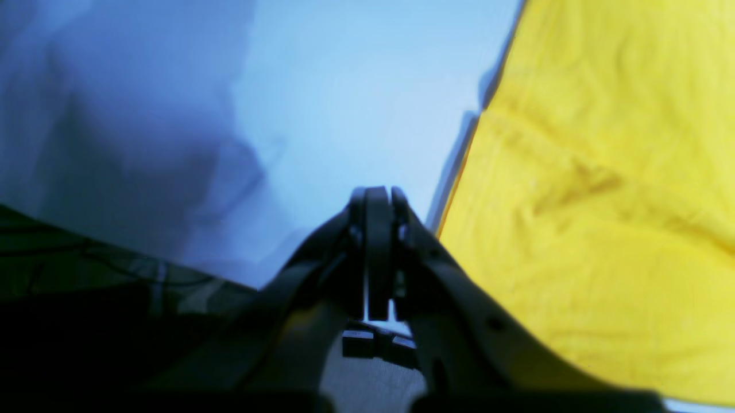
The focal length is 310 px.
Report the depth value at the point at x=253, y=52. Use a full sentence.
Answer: Along the camera's viewing axis, the point at x=253, y=52 is 22.4 cm out.
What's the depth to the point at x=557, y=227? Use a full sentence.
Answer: The range from the camera to the point at x=557, y=227 is 20.3 cm.
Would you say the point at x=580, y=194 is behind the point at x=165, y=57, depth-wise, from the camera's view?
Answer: no
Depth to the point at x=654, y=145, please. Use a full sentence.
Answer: The point at x=654, y=145 has a depth from the camera of 19.4 cm.
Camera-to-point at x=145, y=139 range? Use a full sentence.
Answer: The picture puts the point at x=145, y=139 at a depth of 22.8 cm.
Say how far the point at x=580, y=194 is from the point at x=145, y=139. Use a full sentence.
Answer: The distance of the point at x=580, y=194 from the point at x=145, y=139 is about 30.5 cm.
